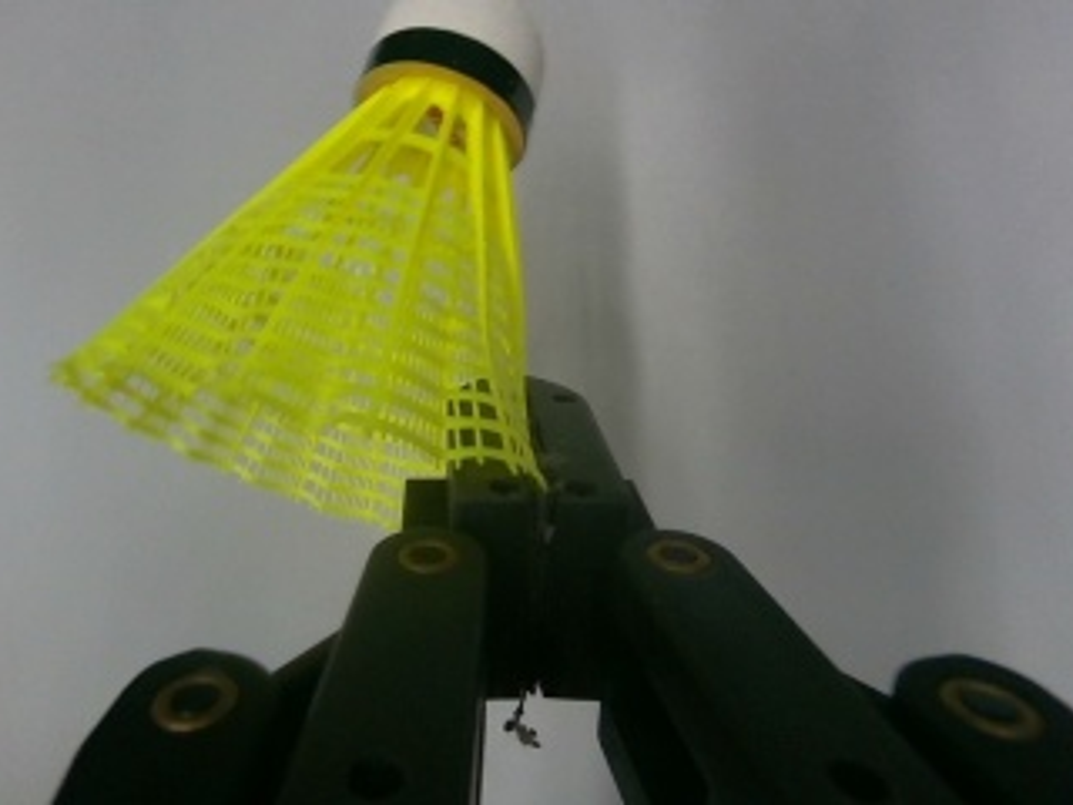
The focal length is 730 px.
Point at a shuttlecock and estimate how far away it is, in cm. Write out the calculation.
Location: (313, 360)
Opposite edges: (276, 183), (526, 416)
Size in pixels = sqrt((526 - 276)^2 + (416 - 183)^2) = 342 px
Real size ≈ 3.9 cm
Distance = focal length * real size / size in pixels = 730 * 3.9 / 342 = 8.3 cm
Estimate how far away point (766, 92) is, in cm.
18.4
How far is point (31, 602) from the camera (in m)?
0.187
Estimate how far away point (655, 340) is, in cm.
17.9
